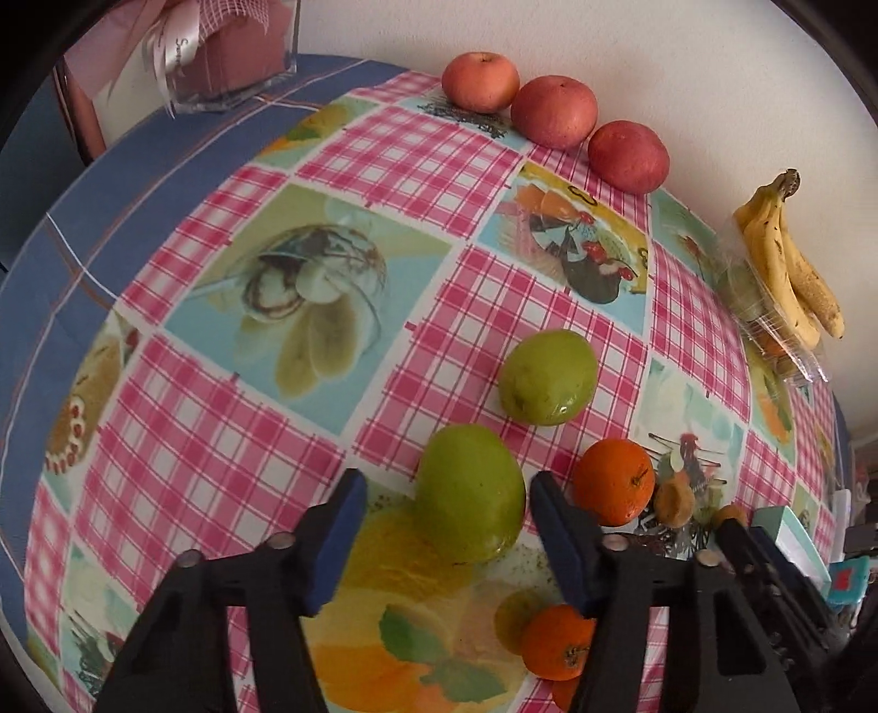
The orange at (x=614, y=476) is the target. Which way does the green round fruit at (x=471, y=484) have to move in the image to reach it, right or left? right
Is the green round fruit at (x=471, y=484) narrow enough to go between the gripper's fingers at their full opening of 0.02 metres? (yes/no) no
